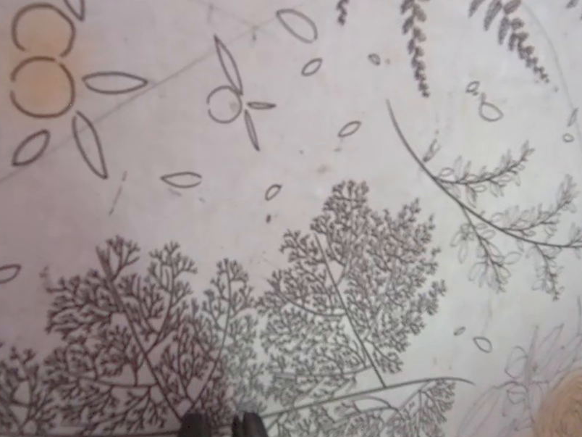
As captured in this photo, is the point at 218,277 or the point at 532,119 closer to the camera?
the point at 218,277

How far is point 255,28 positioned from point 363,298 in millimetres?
59

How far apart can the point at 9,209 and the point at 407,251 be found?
0.083 metres

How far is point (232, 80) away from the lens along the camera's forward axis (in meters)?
0.082

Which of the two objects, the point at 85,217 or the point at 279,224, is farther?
the point at 279,224

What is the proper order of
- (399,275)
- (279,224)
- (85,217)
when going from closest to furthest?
(85,217), (279,224), (399,275)

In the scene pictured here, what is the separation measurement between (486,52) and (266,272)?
6.9cm

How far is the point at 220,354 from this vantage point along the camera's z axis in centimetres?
9.4

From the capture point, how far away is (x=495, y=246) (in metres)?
0.132

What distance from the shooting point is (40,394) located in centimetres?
7.7

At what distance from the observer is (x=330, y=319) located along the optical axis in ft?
0.352

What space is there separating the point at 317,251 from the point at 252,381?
1.06 inches

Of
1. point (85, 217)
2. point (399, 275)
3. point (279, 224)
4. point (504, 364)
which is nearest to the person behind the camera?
point (85, 217)

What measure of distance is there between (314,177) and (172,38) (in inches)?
1.48

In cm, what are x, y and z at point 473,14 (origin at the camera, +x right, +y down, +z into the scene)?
(3.9, -4.2, 10.9)

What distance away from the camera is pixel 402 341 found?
121 mm

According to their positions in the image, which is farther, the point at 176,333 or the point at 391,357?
the point at 391,357

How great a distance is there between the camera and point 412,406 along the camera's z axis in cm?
12.9

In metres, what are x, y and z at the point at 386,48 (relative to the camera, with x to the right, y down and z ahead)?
(0.018, -0.032, 0.098)

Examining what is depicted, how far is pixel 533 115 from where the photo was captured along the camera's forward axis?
12.8cm

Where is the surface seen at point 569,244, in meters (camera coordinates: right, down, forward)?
(0.076, 0.006, 0.150)

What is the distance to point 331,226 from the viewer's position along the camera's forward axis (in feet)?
0.332

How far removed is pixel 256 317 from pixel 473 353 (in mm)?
68
